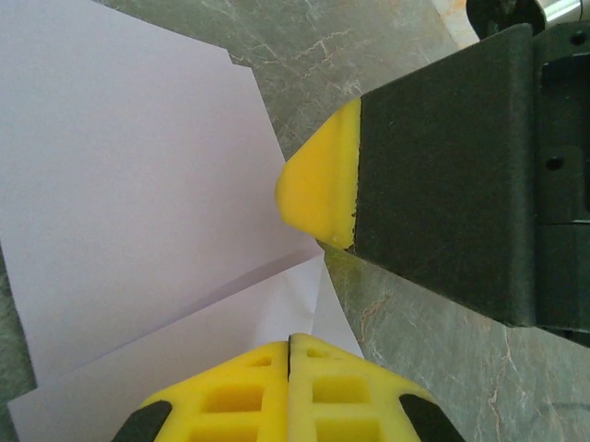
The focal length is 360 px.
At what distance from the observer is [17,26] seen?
99mm

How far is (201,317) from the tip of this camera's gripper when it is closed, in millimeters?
28

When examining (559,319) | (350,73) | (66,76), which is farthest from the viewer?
(350,73)

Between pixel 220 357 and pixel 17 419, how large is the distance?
45 millimetres

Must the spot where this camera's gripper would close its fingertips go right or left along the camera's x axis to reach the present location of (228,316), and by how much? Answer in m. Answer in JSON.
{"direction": "left", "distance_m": 0.020}

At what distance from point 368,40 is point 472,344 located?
0.22m

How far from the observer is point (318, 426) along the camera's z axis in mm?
57

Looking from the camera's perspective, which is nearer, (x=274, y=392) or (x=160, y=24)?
(x=274, y=392)

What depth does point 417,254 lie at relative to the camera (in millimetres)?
72

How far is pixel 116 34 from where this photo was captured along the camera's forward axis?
0.395ft

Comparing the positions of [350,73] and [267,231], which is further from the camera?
[350,73]

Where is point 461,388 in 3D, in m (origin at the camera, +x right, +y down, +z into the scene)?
(0.082, 0.080, 0.173)

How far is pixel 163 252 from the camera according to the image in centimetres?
10.2

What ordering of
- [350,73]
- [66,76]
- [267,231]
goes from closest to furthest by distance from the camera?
[66,76]
[267,231]
[350,73]

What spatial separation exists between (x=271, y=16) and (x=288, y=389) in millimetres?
190

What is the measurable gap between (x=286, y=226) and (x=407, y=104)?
0.07 metres

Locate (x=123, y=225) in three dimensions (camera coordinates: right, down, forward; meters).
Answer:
(-0.045, 0.001, 0.097)

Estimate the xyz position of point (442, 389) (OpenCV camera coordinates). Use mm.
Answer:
(68, 76, 163)

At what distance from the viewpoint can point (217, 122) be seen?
135mm

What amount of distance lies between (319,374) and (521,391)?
207 mm

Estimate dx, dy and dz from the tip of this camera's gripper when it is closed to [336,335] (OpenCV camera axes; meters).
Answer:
(0.015, 0.007, 0.039)

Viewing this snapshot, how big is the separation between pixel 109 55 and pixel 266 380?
110 millimetres

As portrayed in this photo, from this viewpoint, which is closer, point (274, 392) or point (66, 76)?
point (274, 392)

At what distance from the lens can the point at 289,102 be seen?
0.563ft

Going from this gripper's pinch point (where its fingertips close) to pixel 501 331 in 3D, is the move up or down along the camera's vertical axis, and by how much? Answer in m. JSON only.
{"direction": "down", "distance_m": 0.035}

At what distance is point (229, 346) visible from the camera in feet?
0.34

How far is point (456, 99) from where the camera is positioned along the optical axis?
2.84 inches
